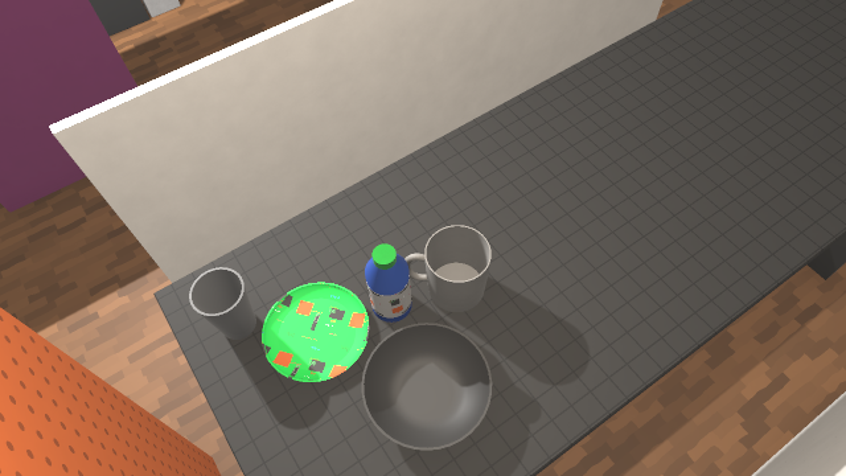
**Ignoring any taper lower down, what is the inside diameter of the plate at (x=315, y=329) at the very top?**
145 mm

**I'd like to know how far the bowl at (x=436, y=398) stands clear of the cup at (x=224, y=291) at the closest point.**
175 mm

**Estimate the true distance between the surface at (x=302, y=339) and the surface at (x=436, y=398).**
207 mm

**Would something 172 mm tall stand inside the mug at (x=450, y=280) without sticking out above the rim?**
no

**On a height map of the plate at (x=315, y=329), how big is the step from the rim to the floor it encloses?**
12 mm

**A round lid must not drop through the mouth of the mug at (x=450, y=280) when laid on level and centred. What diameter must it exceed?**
85 mm

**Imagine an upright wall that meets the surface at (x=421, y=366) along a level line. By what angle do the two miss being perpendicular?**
1°

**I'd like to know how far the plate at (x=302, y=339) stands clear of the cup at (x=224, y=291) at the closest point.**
15 mm

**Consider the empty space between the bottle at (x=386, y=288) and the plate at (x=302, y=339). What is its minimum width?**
10 mm

